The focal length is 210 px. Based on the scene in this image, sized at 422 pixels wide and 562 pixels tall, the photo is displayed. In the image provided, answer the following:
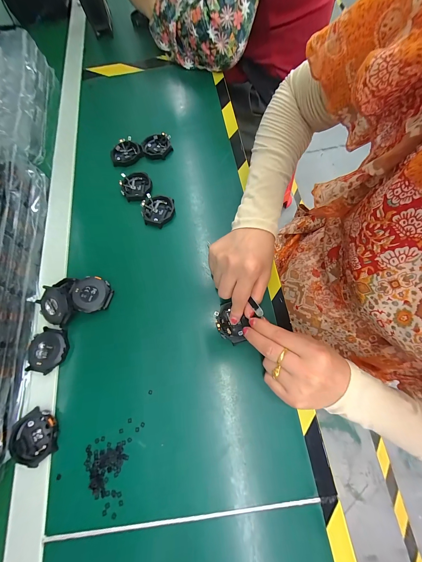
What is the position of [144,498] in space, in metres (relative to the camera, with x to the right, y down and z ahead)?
(-0.070, 0.229, 0.224)

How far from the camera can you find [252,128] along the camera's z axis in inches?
24.74

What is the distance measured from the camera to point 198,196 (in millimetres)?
343

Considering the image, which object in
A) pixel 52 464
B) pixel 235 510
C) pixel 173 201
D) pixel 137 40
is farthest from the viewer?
pixel 137 40

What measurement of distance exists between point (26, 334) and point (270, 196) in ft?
1.22

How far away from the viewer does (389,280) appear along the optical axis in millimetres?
207

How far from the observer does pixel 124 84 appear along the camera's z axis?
1.505 feet

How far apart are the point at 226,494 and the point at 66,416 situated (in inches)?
7.84

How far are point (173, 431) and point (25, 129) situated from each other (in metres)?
0.54

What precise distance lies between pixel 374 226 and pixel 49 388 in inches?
15.72

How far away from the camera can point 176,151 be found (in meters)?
0.38

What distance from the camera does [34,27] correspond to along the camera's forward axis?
21.59 inches

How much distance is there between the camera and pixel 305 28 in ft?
1.57

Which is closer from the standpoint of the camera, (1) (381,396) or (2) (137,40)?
(1) (381,396)

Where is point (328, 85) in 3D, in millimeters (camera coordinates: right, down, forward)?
(122, -203, 221)

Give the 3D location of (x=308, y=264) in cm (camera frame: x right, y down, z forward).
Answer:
(16.7, -2.8, 36.4)

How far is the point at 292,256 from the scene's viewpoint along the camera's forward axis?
1.351ft

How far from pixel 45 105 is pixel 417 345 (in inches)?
28.18

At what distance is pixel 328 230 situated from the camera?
0.34m

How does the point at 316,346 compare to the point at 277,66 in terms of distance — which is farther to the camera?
the point at 277,66

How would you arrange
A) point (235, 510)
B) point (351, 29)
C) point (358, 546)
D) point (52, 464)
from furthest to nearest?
1. point (358, 546)
2. point (52, 464)
3. point (235, 510)
4. point (351, 29)

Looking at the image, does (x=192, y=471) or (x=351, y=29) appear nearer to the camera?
(x=351, y=29)

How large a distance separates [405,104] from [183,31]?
449mm
